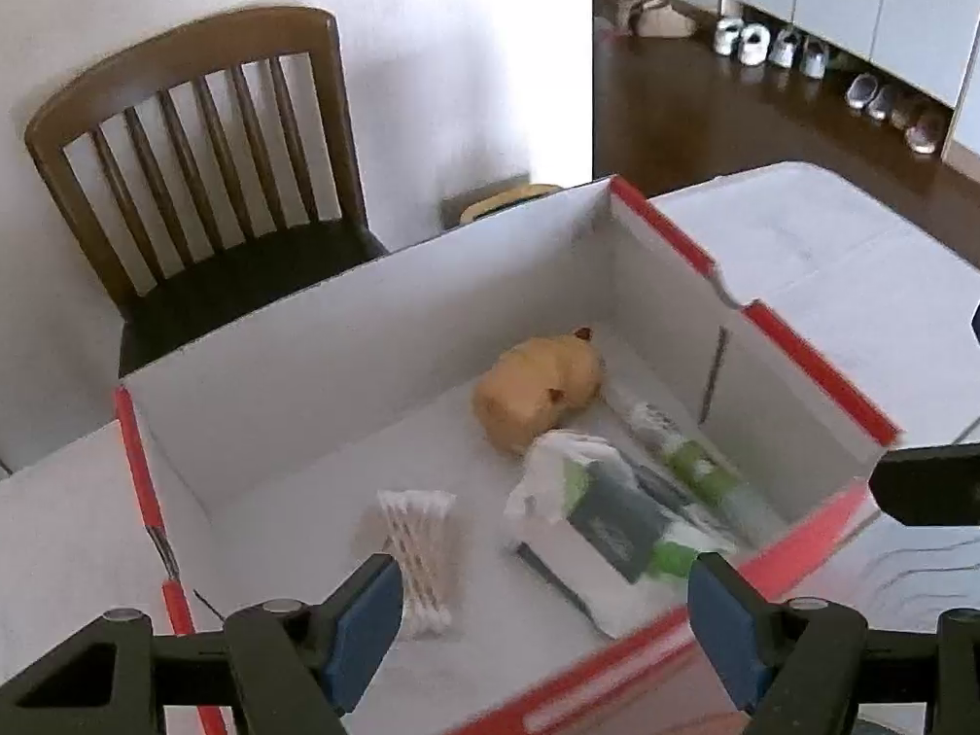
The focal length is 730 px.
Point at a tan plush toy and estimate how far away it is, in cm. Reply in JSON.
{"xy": [540, 394], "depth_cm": 37.1}
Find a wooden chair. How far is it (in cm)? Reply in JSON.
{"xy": [214, 156], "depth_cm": 94.1}
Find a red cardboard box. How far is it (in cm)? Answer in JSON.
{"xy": [807, 384], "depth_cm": 30.0}
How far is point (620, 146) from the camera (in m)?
1.97
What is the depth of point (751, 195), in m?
0.54
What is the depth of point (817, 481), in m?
0.32
